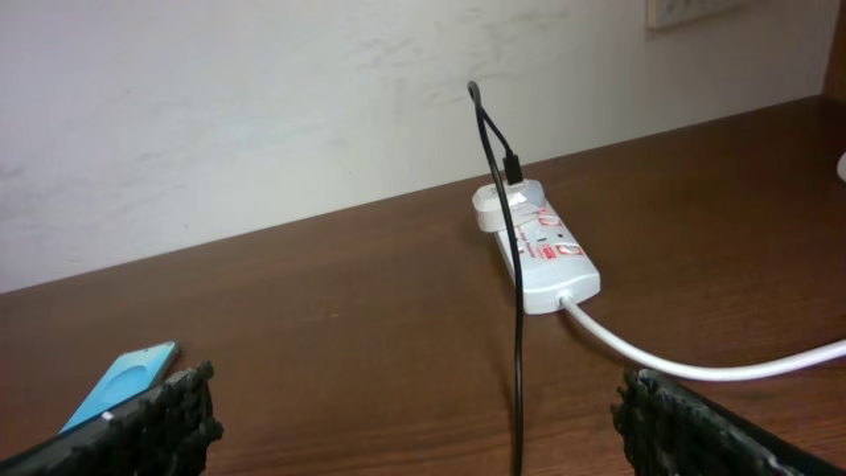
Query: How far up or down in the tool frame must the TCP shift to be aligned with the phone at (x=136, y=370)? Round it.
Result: 21 cm down
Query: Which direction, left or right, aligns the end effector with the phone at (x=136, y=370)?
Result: Left
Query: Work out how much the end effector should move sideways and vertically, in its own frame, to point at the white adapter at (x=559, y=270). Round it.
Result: 11 cm to the right, 10 cm down
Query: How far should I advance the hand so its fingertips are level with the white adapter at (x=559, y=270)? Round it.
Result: 23 cm
